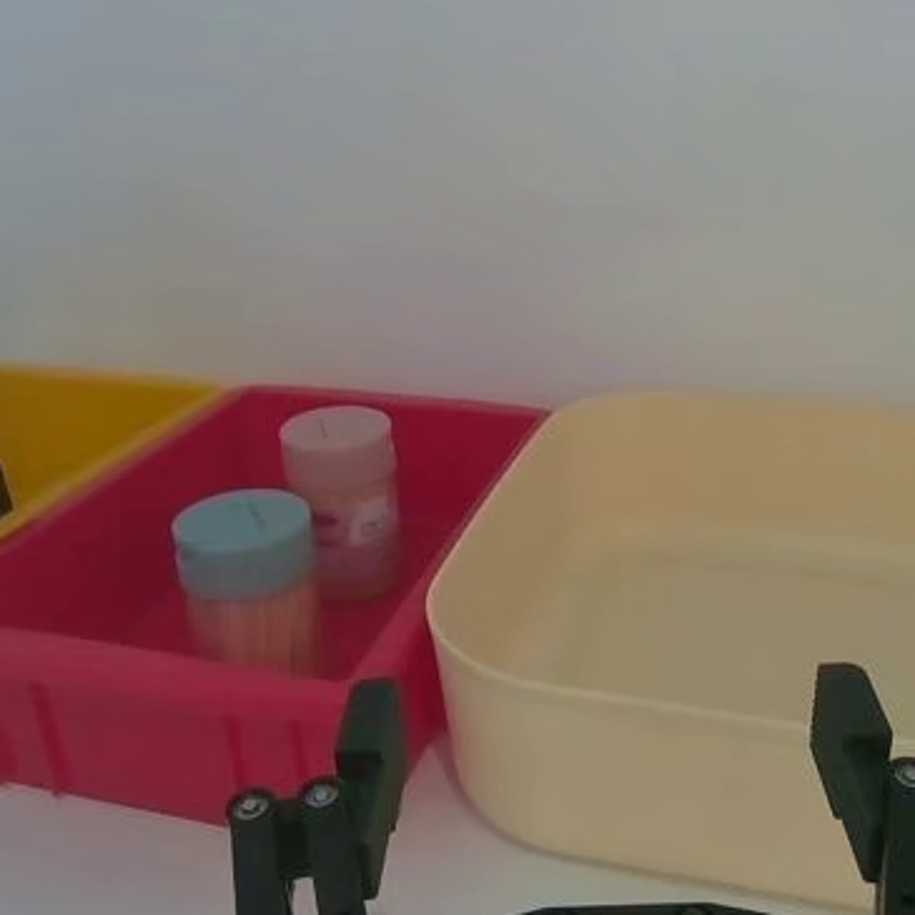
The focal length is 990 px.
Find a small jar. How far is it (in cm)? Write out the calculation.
Position in the image: (246, 552)
Edges: (181, 585), (313, 578)
Span in the image = √((313 − 181)² + (585 − 578)²) = 132 px
Actual span ≈ 4.6 cm
Distance = focal length × actual span / span in the image = 990 × 4.6 / 132 = 34.5 cm
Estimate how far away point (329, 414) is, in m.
0.455
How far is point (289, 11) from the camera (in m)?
0.496
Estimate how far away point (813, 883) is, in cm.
29.4
